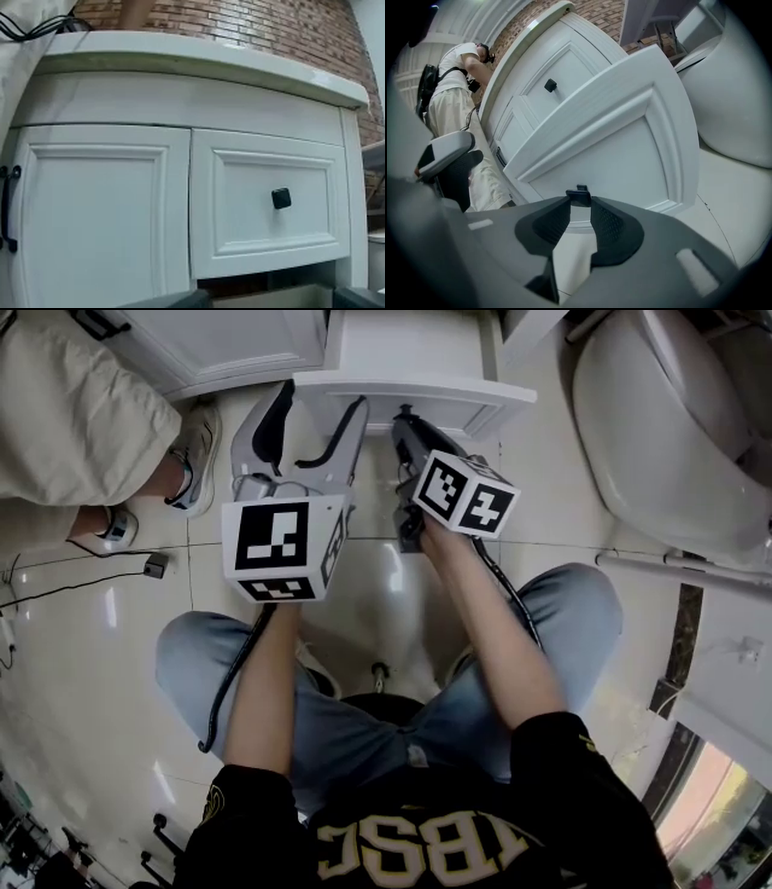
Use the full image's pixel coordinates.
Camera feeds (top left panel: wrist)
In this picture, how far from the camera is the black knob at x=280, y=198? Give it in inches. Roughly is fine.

10

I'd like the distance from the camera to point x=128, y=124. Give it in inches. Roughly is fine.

12

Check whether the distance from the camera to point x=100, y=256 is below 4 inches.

no

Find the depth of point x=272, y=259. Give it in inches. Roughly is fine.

10

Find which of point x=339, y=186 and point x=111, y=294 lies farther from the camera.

point x=339, y=186

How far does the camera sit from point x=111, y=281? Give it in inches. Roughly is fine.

10

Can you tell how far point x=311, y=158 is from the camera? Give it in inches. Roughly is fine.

11

